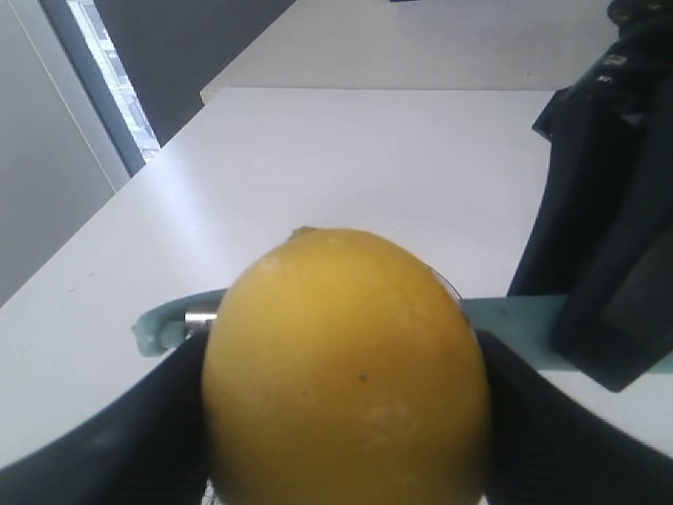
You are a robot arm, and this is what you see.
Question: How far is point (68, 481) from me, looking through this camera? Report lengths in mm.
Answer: Approximately 63 mm.

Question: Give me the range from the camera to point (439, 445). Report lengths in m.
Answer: 0.084 m from the camera.

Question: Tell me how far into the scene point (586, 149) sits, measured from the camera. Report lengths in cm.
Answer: I'd say 16.0 cm.

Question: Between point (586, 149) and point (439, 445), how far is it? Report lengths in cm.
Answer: 11.3 cm or so.

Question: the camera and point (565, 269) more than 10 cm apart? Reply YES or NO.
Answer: YES

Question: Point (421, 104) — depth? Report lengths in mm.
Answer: Close to 723 mm.

